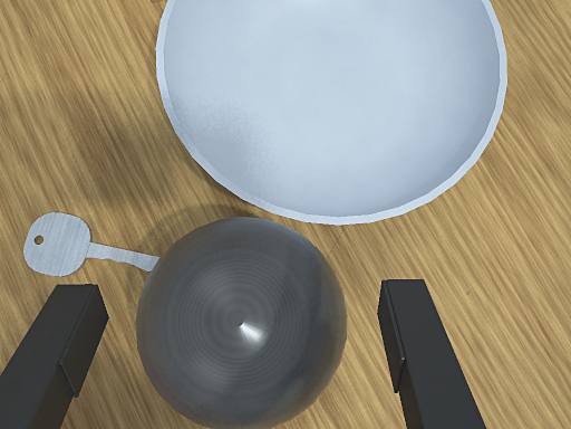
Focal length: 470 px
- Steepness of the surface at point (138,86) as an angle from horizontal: 0 deg
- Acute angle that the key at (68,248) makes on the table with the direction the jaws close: 13 deg
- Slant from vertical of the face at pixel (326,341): 40 deg
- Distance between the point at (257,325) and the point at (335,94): 5.0 inches
